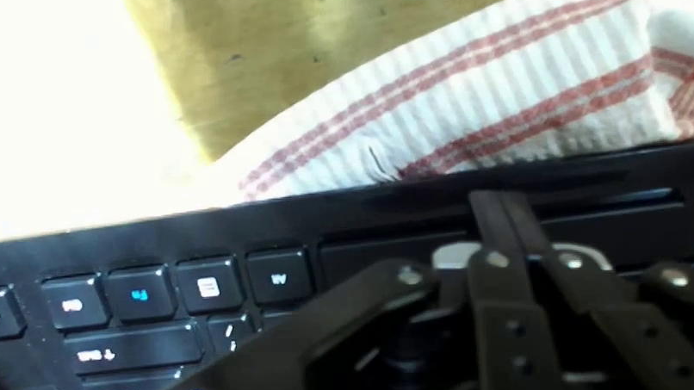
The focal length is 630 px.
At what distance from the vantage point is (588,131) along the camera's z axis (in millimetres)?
182

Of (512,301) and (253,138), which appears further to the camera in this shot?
(253,138)

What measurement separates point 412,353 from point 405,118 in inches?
3.67

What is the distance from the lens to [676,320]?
0.113 metres

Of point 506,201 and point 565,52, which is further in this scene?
point 565,52

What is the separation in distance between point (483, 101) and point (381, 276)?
0.293 ft

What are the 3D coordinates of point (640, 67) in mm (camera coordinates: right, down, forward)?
(84, -37, 176)

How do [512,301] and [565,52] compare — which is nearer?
[512,301]

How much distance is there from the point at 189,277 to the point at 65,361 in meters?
0.062

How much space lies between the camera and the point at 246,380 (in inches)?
3.71

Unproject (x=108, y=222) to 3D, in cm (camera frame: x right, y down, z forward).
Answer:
(-7.8, 0.9, 21.2)

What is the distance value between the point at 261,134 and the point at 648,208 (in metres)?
0.125

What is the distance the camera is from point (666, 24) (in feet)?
0.584

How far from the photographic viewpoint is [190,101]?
0.698ft

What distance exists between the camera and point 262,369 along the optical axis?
9.6 cm

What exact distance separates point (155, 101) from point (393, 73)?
80mm

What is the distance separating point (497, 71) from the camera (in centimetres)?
18.8

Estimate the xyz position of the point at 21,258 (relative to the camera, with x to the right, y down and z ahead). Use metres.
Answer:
(-0.108, 0.021, 0.217)

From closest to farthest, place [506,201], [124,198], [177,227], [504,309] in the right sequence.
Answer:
[504,309]
[506,201]
[177,227]
[124,198]

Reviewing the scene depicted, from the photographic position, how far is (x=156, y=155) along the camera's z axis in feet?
0.728

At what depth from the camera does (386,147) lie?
0.202 metres

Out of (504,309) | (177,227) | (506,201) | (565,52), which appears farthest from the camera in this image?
(177,227)

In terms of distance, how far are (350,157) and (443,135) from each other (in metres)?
0.032
